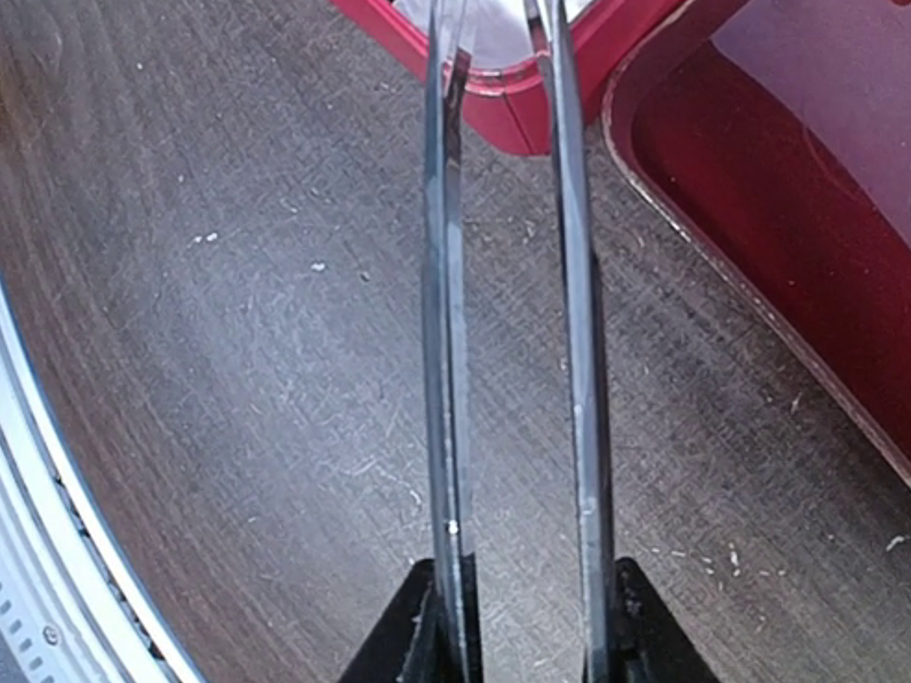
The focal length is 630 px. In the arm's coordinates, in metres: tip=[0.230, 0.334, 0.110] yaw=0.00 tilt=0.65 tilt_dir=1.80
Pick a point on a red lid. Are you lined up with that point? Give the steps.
Red lid: at (871, 137)
Going straight down, the gripper lands at: (580, 487)
Offset right in the image ≈ 0.104 m
Offset up in the image ≈ 0.107 m
Image right, in the arm's axes = (cos(yaw), sin(yaw)) = (cos(0.00), sin(0.00)) = (1.000, 0.000)
Image up, in the arm's axes = (-sin(yaw), cos(yaw)) = (0.000, 1.000)
Move = offset right × image right + offset up × image up = 0.104 × (1.000, 0.000) + 0.107 × (0.000, 1.000) = (0.104, 0.107) m
Target = tip + move = (0.230, 0.334) + (0.104, 0.107) = (0.334, 0.441) m
Distance to move = √(0.104² + 0.107²) = 0.149 m
Lined up (within 0.02 m)? 0.149 ≥ 0.02, so no
